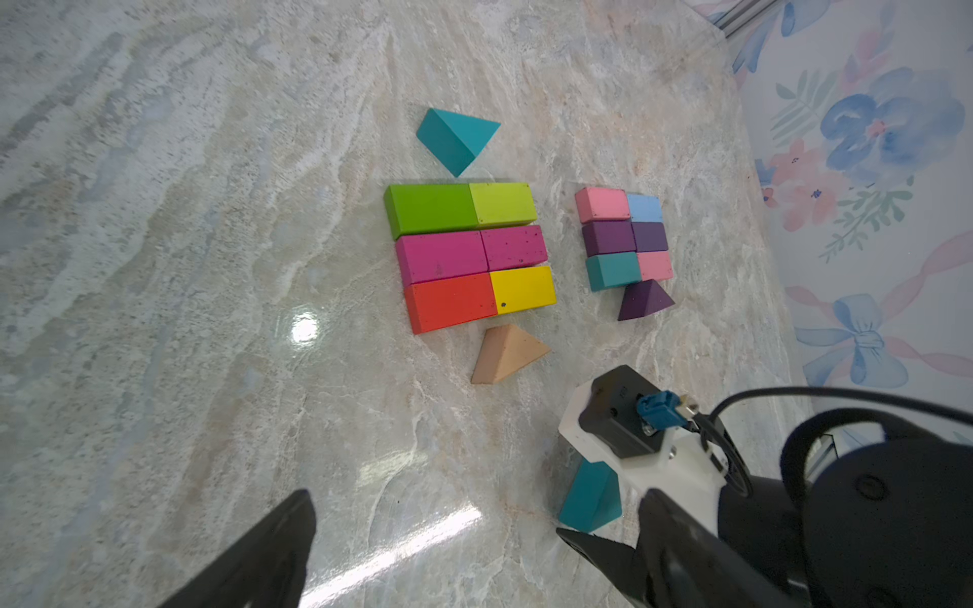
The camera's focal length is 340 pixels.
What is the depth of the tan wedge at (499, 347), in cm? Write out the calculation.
True span ≈ 3.6 cm
Edges: (488, 328), (514, 372)
Span in pixels = sqrt((514 - 488)^2 + (372 - 328)^2) = 51 px
Depth = focal length * true span / span in pixels = 340 * 3.6 / 51 = 24.0 cm
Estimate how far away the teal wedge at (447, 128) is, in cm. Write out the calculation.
True span ≈ 4.3 cm
Edges: (426, 114), (480, 152)
Span in pixels = sqrt((480 - 426)^2 + (152 - 114)^2) = 66 px
Depth = focal length * true span / span in pixels = 340 * 4.3 / 66 = 22.2 cm
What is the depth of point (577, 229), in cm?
32.5
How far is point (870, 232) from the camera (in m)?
0.532
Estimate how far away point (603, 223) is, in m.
0.324
